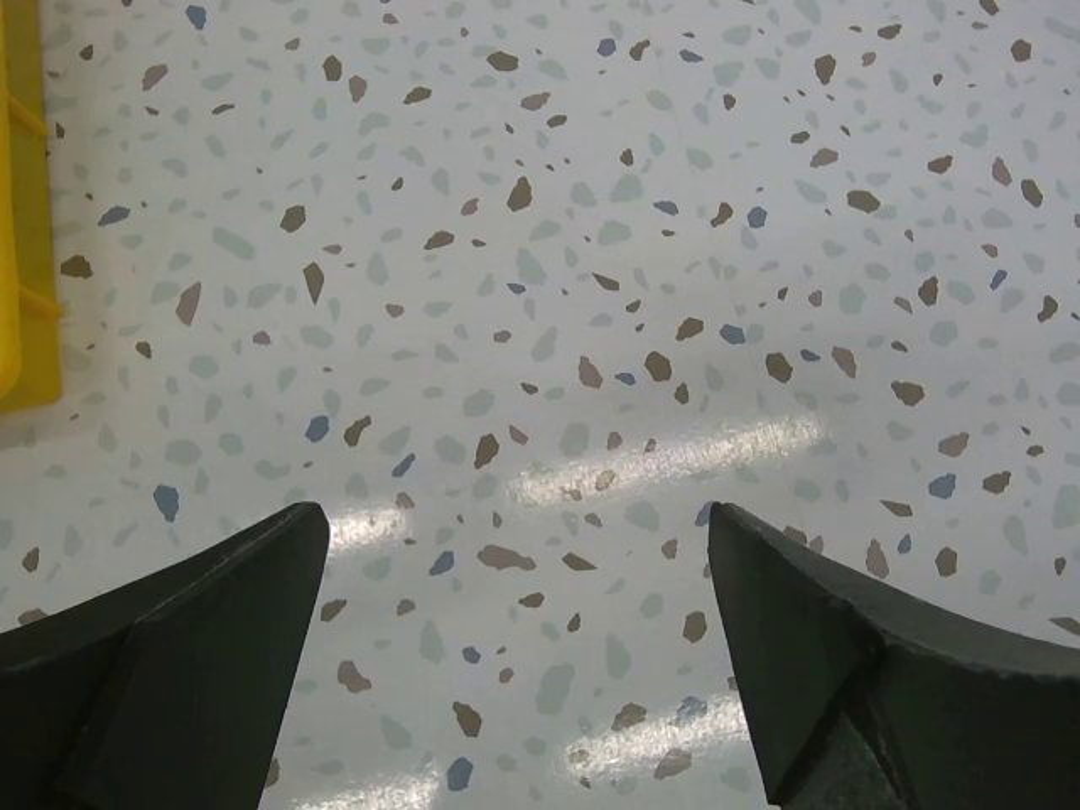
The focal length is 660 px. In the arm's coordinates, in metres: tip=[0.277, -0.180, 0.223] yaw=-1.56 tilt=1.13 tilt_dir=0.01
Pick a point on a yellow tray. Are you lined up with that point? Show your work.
Yellow tray: pixel (31, 313)
Spot straight below the gripper: (529, 569)
Error right in the picture ≈ -0.269 m
Error up in the picture ≈ 0.133 m
Picture right, in the arm's axes = (cos(yaw), sin(yaw)) = (cos(-1.56), sin(-1.56)) = (0.011, -1.000)
Picture up, in the arm's axes = (-sin(yaw), cos(yaw)) = (1.000, 0.011)
Move = error right · picture right + error up · picture up = -0.269 · (0.011, -1.000) + 0.133 · (1.000, 0.011) = (0.130, 0.270) m
Goal = tip + move = (0.277, -0.180) + (0.130, 0.270) = (0.407, 0.090) m
Distance to move = √(0.130² + 0.270²) = 0.300 m
Lined up (within 0.02 m)? 0.300 ≥ 0.02, so no
